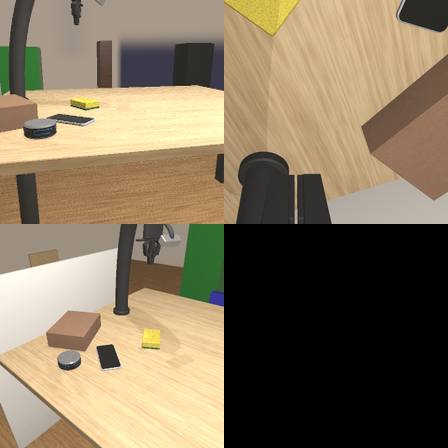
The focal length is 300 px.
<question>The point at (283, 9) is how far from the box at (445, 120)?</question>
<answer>262 millimeters</answer>
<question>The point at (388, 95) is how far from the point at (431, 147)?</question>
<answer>100 millimeters</answer>
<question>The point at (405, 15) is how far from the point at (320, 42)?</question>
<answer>116 millimeters</answer>
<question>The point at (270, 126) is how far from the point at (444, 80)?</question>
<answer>268 millimeters</answer>
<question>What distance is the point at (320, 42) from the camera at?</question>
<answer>415 millimeters</answer>
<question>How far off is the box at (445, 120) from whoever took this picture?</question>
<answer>430 millimeters</answer>
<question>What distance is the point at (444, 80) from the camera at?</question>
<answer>425 millimeters</answer>
